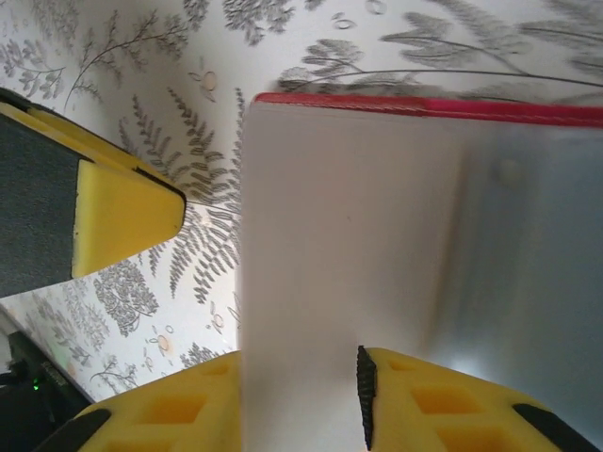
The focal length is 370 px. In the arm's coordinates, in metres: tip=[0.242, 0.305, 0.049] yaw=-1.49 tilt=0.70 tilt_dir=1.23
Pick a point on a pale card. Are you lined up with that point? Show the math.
Pale card: at (330, 235)
Spot straight below the gripper: (366, 324)
Error right in the picture ~ -0.013 m
Error up in the picture ~ 0.027 m
Picture right, in the arm's axes = (cos(yaw), sin(yaw)) = (cos(-1.49), sin(-1.49)) = (0.081, -0.997)
Picture up, in the arm's axes = (-sin(yaw), cos(yaw)) = (0.997, 0.081)
Move = error right * picture right + error up * picture up = -0.013 * (0.081, -0.997) + 0.027 * (0.997, 0.081) = (0.026, 0.015) m
New position = tip + move = (0.242, 0.305) + (0.026, 0.015) = (0.268, 0.320) m
Distance to move = sqrt(0.026**2 + 0.015**2) = 0.030 m
Lined up (within 0.02 m)? 0.030 >= 0.02, so no
